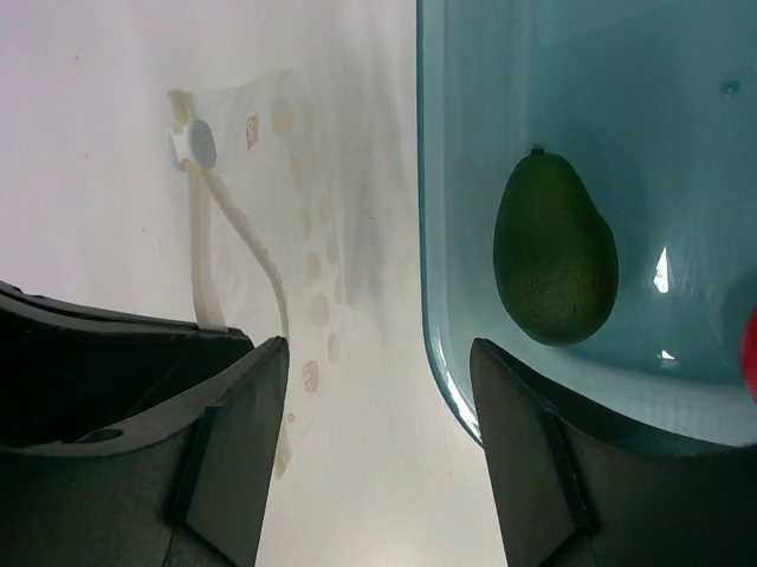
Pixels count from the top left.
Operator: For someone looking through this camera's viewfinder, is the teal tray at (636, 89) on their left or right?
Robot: right
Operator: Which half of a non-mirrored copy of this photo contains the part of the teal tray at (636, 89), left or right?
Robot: right
